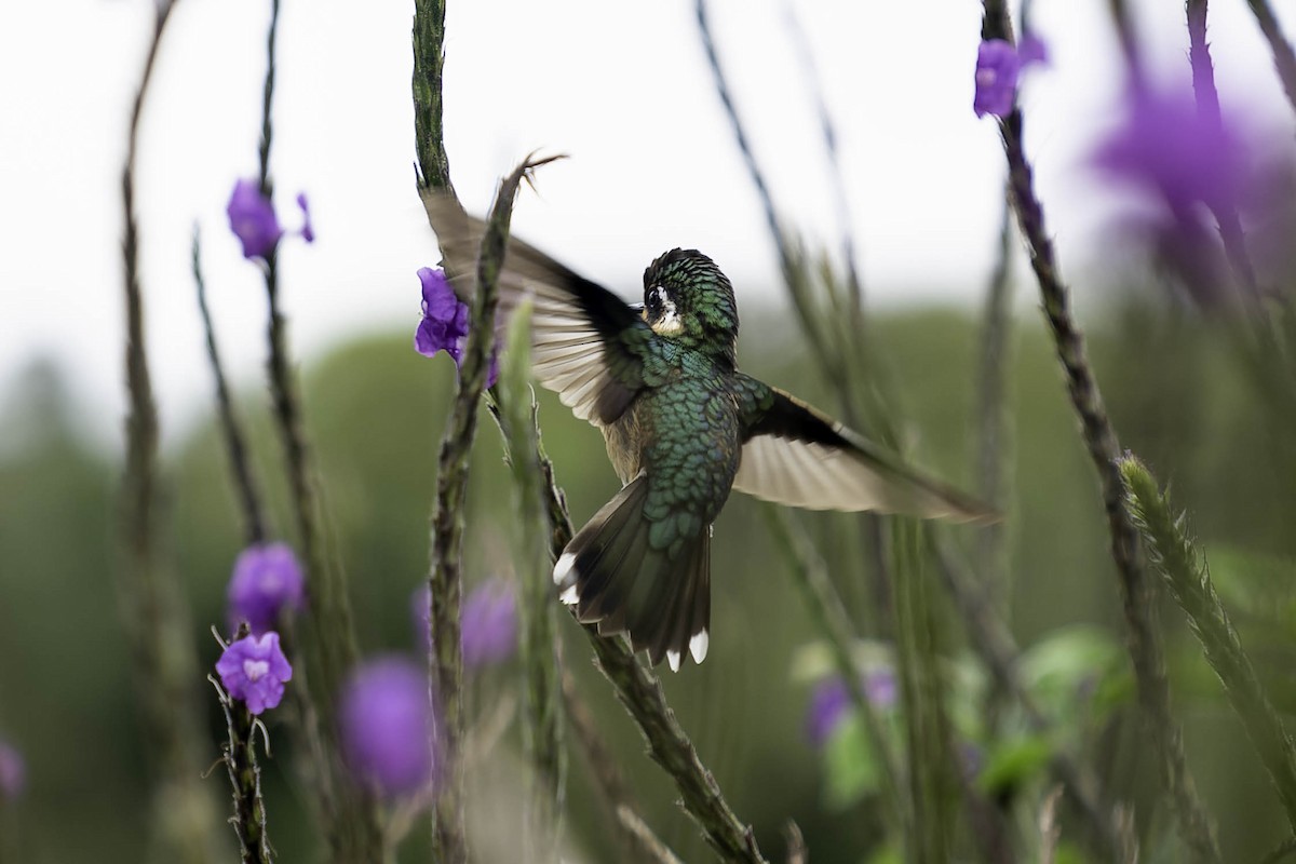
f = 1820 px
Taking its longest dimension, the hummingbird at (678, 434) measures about 0.103 metres.
